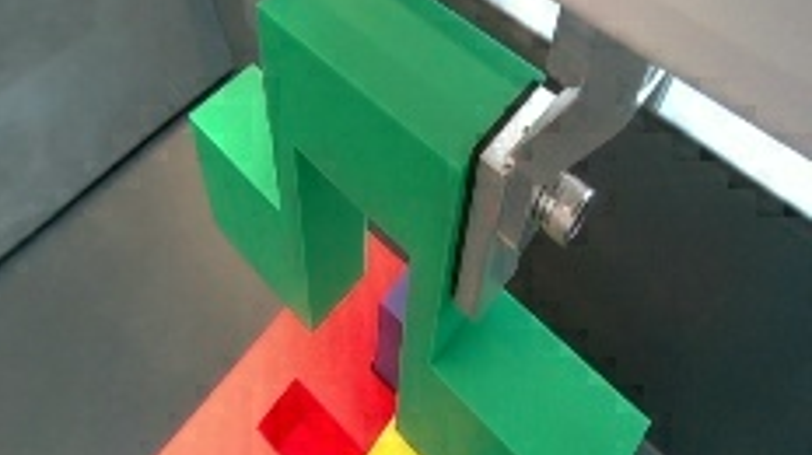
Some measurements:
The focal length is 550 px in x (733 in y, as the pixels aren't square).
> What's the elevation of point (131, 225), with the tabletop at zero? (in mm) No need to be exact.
Roughly 0 millimetres
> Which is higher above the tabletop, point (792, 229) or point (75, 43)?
Point (792, 229)
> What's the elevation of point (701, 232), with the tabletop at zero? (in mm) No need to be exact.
Roughly 137 millimetres
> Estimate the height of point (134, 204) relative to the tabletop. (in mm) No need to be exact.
Roughly 0 millimetres
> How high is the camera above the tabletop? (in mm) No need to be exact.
Roughly 355 millimetres
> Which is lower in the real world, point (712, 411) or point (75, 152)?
Point (75, 152)
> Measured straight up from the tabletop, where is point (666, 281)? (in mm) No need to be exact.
Roughly 101 millimetres
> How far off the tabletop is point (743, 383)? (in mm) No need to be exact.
Roughly 80 millimetres
